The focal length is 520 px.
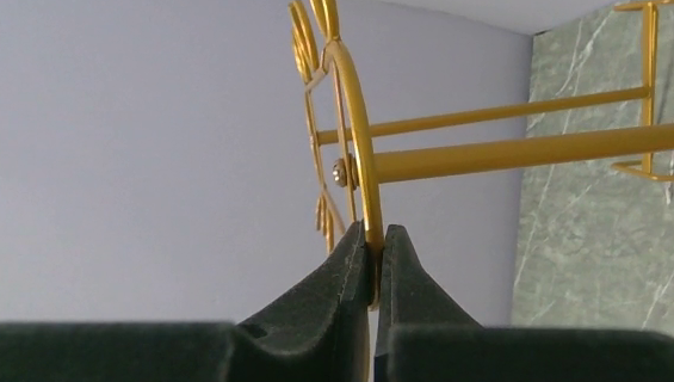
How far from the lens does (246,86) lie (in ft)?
2.256

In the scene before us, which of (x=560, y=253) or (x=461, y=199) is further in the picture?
(x=461, y=199)

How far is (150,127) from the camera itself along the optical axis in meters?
0.671

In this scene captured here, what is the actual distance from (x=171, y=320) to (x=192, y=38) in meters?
0.356

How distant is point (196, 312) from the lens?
27.19 inches

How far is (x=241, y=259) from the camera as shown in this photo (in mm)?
697

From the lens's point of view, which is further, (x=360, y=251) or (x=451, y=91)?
(x=451, y=91)

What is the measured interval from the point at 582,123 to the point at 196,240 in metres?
0.505

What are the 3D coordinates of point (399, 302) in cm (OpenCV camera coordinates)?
(1.0, 1.8, 8.6)

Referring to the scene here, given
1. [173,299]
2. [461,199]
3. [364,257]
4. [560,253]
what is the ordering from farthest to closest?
[461,199] → [173,299] → [560,253] → [364,257]

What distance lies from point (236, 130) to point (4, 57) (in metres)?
0.273

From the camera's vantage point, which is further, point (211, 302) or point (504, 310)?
point (504, 310)

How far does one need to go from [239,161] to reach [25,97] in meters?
0.254

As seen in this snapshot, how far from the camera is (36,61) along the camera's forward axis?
2.127 ft

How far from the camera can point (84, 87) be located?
657 millimetres

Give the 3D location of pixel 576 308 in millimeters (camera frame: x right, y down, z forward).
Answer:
(285, 140, 591)

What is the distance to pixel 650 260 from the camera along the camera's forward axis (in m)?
0.476

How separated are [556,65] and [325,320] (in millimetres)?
679

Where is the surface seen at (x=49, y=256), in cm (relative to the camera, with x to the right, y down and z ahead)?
(-33.8, 7.6, 66.0)

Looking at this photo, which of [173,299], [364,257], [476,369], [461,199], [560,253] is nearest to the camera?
[476,369]

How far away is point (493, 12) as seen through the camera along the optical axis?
2.240 feet

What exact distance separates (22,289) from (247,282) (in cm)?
25.6

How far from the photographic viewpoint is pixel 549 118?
26.38 inches
